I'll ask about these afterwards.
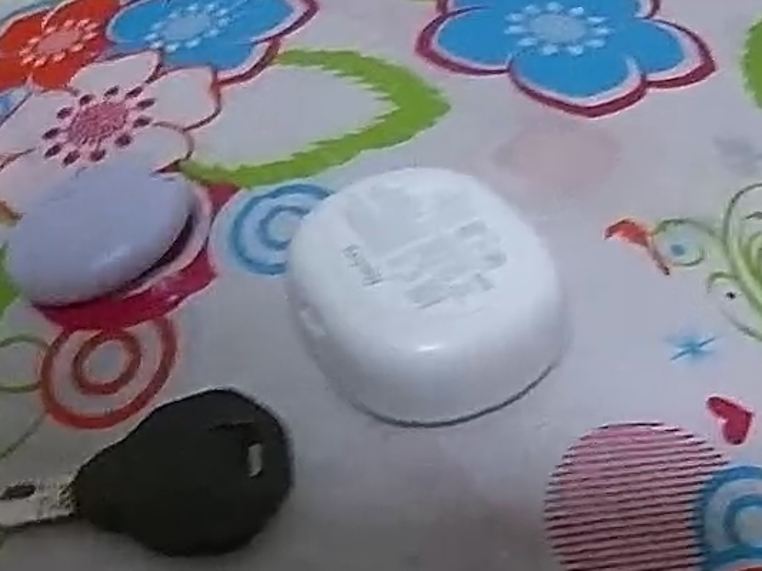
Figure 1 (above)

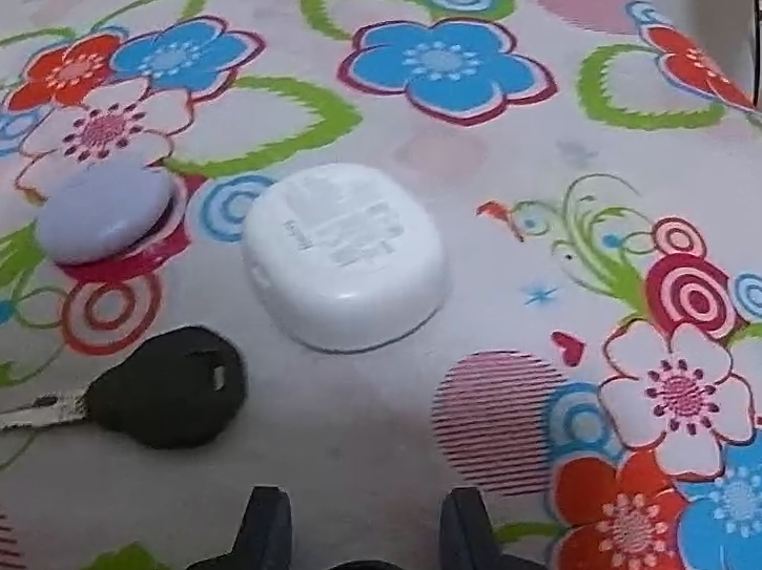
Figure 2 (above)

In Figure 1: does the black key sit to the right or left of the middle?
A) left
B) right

A

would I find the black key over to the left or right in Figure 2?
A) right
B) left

B

